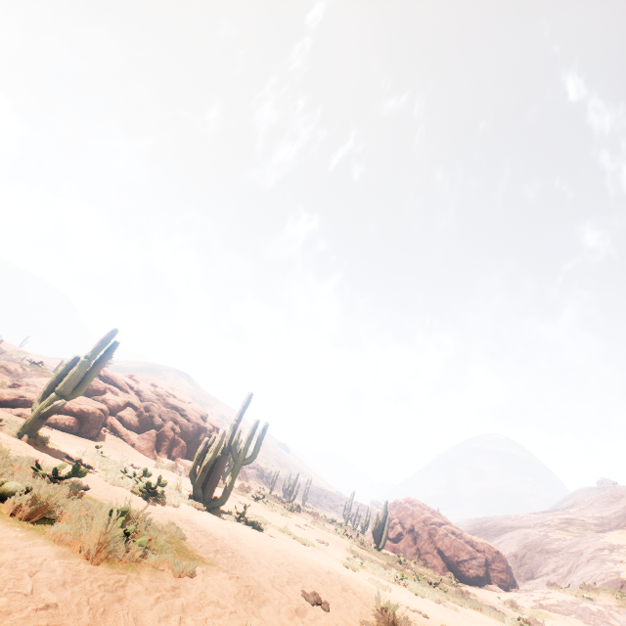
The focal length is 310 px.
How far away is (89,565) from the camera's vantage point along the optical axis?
3.17 meters

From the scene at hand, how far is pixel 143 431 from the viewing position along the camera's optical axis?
64.3 ft

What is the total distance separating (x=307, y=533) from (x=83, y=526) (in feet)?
42.1

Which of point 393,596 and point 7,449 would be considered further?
point 393,596

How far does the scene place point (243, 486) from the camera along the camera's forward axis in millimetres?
23969

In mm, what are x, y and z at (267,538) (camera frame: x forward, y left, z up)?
(9219, 1340, -6640)

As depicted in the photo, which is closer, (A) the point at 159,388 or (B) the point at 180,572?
(B) the point at 180,572

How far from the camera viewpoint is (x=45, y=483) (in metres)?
5.24

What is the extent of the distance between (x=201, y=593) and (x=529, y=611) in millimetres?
26787

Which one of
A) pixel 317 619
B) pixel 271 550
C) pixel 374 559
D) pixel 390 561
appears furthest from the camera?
pixel 390 561

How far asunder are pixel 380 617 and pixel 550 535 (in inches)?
2254

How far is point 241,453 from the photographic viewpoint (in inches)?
422

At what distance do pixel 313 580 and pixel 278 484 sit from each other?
6342cm

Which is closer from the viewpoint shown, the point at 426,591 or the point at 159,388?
the point at 426,591

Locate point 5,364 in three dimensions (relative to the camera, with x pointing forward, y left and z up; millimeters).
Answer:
(19797, 19457, -3248)

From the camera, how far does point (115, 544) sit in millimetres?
3637

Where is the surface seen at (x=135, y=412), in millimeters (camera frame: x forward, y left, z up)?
(20312, 11521, -6443)

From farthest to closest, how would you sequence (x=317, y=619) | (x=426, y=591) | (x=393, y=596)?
(x=426, y=591) → (x=393, y=596) → (x=317, y=619)

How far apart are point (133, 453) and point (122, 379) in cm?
843

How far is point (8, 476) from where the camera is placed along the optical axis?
14.8ft

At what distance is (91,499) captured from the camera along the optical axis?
5566 millimetres

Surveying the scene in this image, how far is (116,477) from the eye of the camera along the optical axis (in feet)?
27.8

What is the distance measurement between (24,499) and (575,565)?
48038 millimetres
